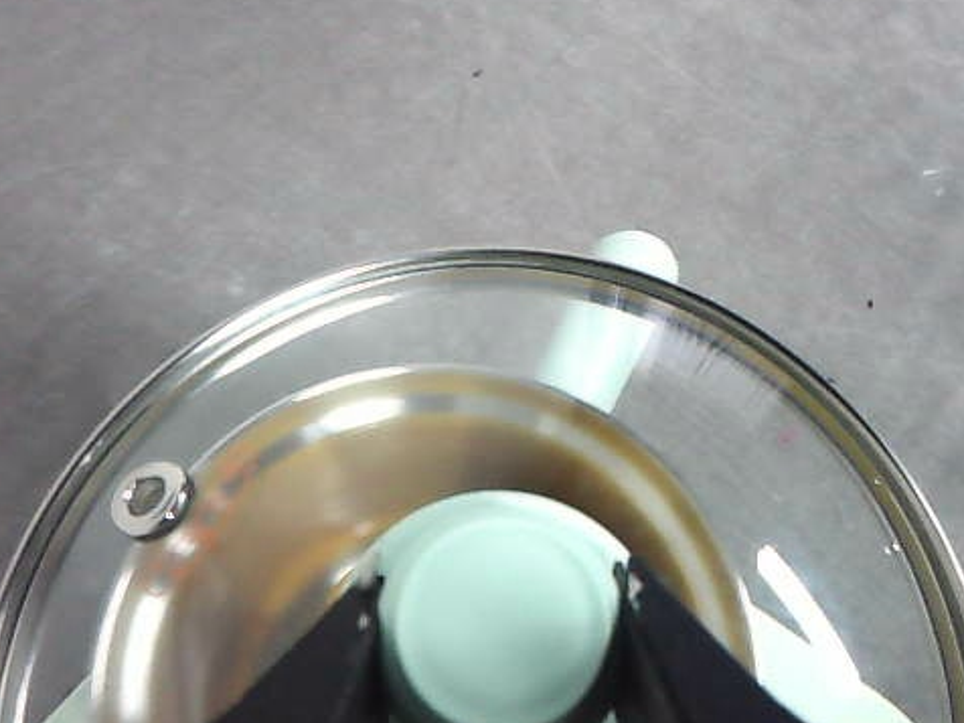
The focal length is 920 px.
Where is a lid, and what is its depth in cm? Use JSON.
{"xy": [582, 414], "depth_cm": 17.1}
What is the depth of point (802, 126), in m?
0.51
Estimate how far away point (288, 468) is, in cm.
16.0
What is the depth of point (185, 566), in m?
0.15
